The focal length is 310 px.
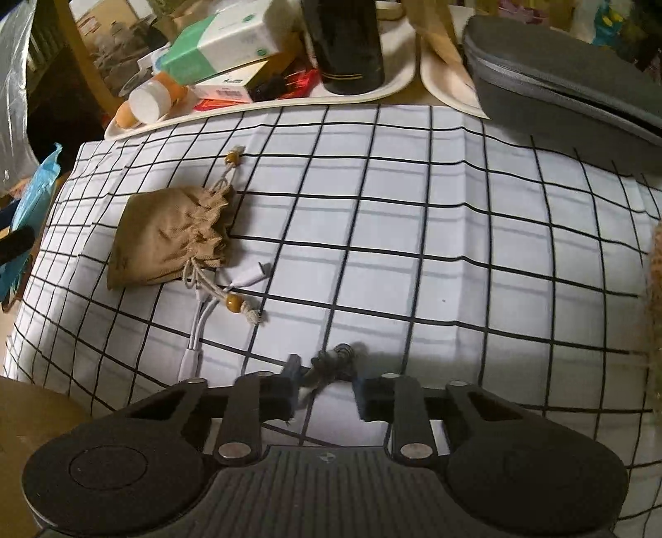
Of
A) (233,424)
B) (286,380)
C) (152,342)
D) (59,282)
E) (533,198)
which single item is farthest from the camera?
(59,282)

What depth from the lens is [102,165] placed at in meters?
0.32

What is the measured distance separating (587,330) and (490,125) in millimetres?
178

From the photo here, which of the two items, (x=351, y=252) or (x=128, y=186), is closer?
(x=351, y=252)

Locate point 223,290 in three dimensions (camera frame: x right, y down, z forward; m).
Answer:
(-0.070, 0.002, 0.203)

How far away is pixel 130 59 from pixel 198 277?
86.8cm

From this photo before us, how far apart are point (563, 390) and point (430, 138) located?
20.5 cm

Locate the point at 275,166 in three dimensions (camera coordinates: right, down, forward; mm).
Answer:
(-42, -99, 239)

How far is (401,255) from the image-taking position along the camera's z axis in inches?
7.39

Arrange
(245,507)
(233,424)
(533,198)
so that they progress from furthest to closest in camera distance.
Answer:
(533,198), (233,424), (245,507)

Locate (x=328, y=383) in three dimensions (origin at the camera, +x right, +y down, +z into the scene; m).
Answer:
(0.001, 0.054, 0.171)

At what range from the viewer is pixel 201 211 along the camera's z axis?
21.6 cm

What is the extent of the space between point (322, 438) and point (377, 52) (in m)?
0.31

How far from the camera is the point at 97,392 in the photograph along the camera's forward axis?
7.99 inches

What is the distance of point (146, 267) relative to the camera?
210 millimetres

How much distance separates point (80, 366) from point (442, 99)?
1.328 ft

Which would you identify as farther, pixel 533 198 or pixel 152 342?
pixel 152 342

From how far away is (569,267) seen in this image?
0.16m

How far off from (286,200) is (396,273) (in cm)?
9.9

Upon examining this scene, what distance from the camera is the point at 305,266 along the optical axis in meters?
0.20

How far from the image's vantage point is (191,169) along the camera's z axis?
0.26m

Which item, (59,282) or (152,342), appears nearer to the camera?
(152,342)

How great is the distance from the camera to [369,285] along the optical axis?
18.6 cm
